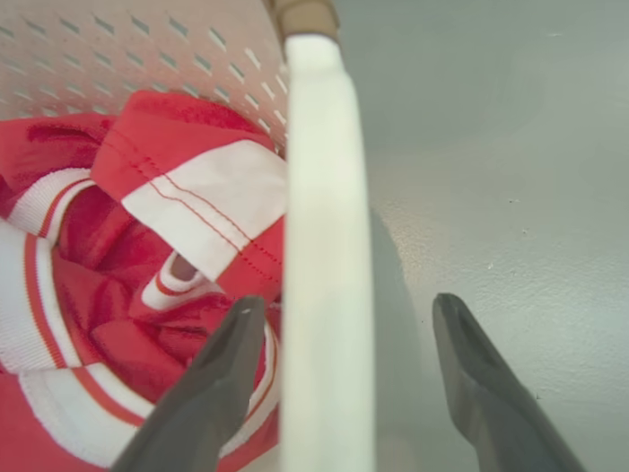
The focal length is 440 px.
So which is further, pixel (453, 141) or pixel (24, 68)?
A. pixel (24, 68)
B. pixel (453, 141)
B. pixel (453, 141)
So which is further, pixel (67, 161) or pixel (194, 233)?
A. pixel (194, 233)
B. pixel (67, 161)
B. pixel (67, 161)
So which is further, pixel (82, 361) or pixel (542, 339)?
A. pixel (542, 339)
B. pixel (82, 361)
A. pixel (542, 339)
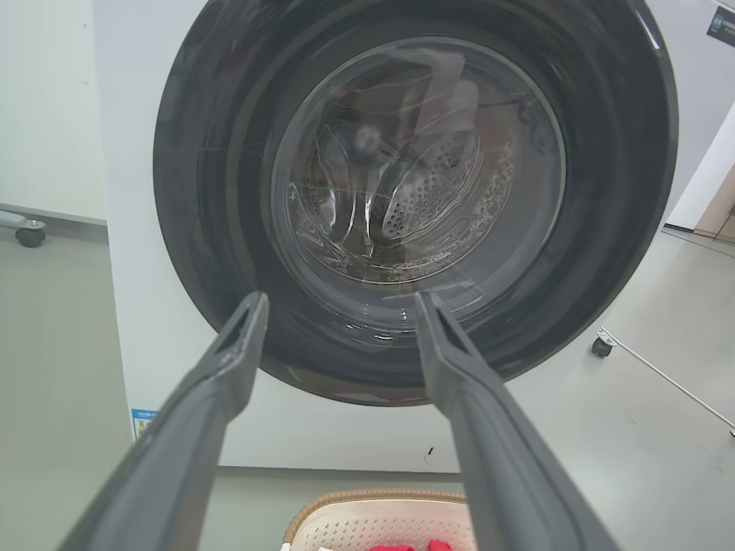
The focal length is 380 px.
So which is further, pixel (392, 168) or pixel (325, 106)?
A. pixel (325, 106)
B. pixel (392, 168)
B. pixel (392, 168)
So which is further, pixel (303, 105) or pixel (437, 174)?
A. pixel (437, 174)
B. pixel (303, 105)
A. pixel (437, 174)
